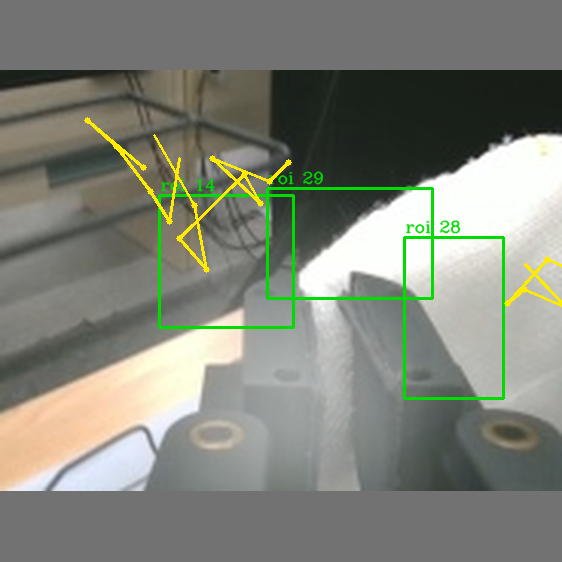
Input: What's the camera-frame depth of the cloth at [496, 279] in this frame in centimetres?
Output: about 13.2 cm
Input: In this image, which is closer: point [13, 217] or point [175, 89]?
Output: point [175, 89]
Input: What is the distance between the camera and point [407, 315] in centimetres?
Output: about 9.4 cm
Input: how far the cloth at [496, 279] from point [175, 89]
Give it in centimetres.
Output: about 156.9 cm
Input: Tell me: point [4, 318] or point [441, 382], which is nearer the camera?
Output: point [441, 382]
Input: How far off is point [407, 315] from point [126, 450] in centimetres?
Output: about 40.9 cm
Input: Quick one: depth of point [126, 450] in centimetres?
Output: about 46.5 cm
